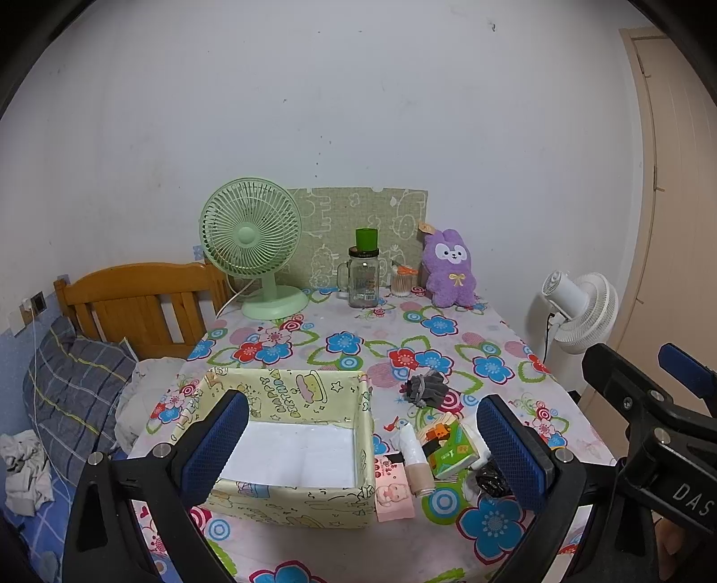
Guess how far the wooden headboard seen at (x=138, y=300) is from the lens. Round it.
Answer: Approximately 0.72 m.
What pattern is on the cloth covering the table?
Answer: The tablecloth has a colourful floral pattern with blue and red flowers and green leaves on a pale background.
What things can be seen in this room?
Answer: In view are a table with a floral cloth, a green fan, a white fan, a glass jar, a purple plush toy, an open patterned box, a pile of small items, a wooden headboard, a pillow, a door and parts of a gripper.
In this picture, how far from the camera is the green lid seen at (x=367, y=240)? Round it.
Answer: Approximately 0.62 m.
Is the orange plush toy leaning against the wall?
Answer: The plush toy by the wall is actually purple, not orange.
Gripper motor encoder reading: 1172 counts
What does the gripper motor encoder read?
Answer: The gripper motor encoder reads 1172 counts.
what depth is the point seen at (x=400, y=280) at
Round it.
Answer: Approximately 0.73 m.
